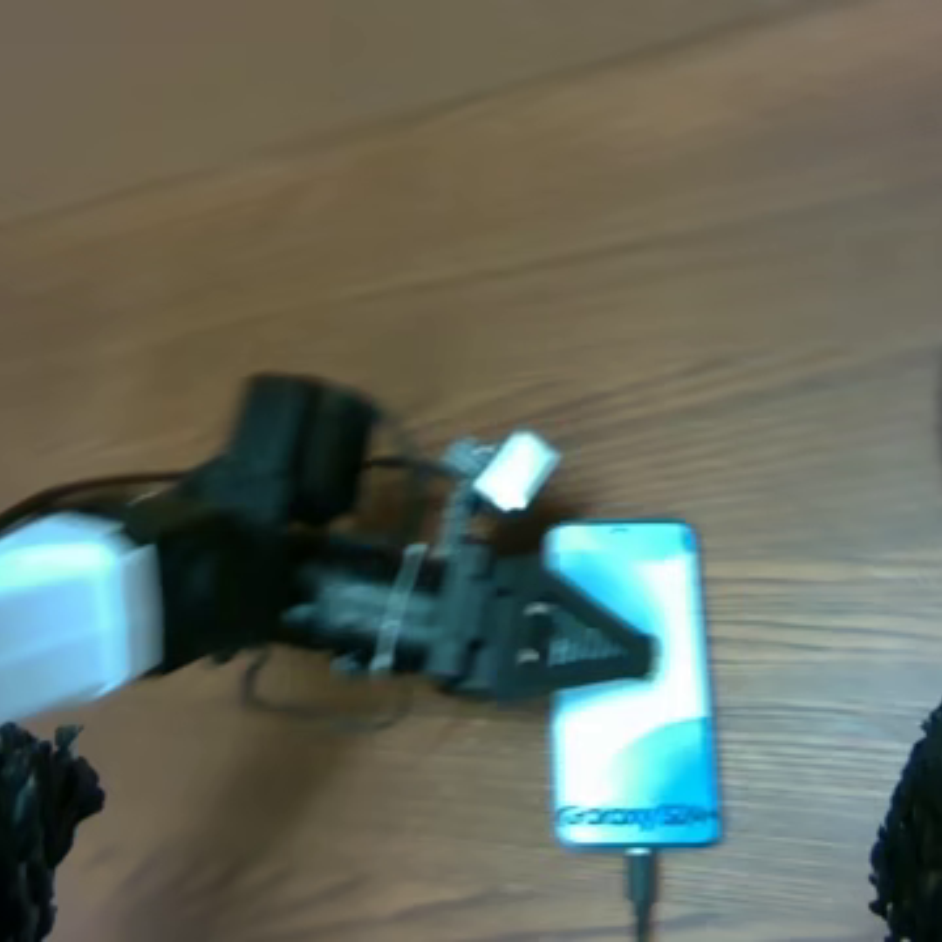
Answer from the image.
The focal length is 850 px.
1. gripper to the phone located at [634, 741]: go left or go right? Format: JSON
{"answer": "right"}
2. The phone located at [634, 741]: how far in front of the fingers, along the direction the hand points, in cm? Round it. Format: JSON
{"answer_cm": 24}
